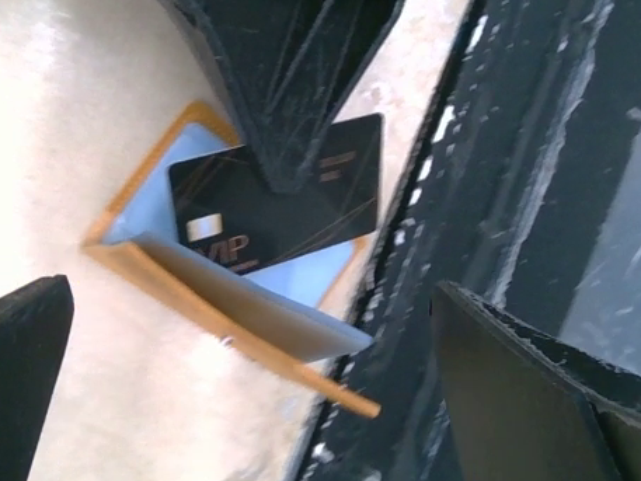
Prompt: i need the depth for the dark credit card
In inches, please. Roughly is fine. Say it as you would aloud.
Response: nine inches

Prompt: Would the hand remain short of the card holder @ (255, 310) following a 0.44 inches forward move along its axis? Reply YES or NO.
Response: YES

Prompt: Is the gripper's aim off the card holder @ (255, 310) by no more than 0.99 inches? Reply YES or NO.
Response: NO

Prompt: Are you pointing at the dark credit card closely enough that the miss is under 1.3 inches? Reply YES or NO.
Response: NO

